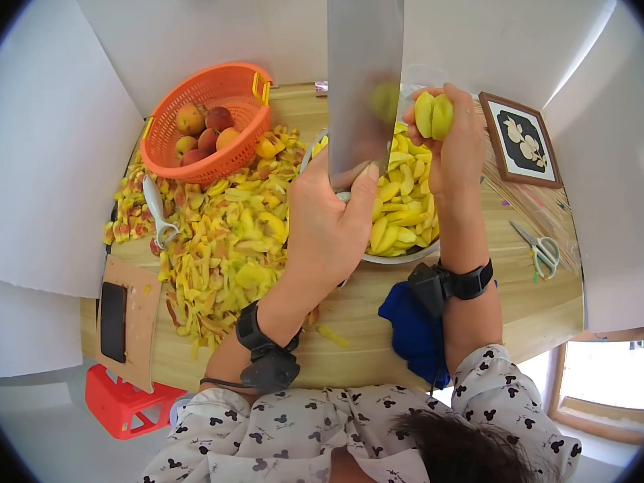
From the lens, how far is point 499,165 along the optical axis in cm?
40.6

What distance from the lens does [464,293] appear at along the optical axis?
0.244 metres

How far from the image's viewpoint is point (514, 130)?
0.404m

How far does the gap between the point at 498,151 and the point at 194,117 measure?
2.066 ft

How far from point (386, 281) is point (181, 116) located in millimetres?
499

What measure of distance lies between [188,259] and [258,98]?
0.277 metres

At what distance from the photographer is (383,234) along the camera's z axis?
1.054ft

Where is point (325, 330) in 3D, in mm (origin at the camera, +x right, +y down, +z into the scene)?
(5, 136, 362)

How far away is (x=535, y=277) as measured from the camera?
0.368 m

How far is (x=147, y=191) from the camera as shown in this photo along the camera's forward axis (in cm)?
37.1

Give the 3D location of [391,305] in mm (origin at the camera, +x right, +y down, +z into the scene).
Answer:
(107, 99, 361)

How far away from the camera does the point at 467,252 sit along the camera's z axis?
22.1 cm

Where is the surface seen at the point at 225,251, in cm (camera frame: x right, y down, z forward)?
(-13.3, 1.4, 32.4)

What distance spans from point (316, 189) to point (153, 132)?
0.445 metres

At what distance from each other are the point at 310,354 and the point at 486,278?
0.271 m

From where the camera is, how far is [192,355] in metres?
0.352

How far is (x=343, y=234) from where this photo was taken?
0.177 meters
